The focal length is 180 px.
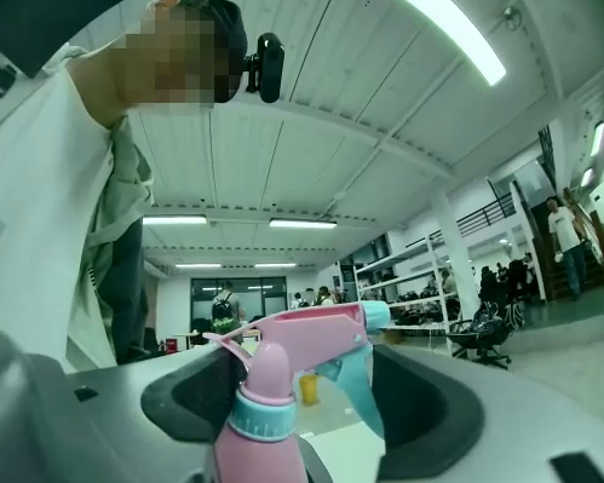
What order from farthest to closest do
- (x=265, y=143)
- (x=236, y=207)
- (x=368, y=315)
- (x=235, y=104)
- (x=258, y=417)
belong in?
(x=236, y=207), (x=265, y=143), (x=235, y=104), (x=368, y=315), (x=258, y=417)

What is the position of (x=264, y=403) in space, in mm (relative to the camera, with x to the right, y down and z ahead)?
(-21, 88, 77)

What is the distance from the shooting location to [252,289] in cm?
502.3

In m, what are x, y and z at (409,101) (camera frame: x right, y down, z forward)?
(1.056, -1.421, 1.444)

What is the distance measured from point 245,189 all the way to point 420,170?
262.5 centimetres

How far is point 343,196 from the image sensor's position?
281.2 centimetres

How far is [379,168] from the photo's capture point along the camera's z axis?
2.400 m

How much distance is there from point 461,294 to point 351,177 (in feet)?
7.717

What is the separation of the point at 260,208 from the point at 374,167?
1.936 metres

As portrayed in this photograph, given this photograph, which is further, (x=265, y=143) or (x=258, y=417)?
(x=265, y=143)

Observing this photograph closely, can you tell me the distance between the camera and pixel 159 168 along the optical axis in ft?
6.355

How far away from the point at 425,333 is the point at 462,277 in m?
1.305

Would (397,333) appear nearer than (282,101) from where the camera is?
No

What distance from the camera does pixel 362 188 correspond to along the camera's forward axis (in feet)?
9.178

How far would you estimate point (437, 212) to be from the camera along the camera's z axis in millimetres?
2595

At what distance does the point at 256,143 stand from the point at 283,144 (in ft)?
1.012

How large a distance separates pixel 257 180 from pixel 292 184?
507 mm

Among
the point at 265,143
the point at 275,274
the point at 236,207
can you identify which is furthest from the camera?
the point at 275,274

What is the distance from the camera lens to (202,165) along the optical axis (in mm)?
2057

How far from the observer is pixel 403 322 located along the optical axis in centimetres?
283.5

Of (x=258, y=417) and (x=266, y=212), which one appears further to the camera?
(x=266, y=212)

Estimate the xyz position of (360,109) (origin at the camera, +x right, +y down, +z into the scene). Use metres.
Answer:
(0.568, -1.322, 1.590)

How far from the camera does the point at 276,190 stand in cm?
273.3
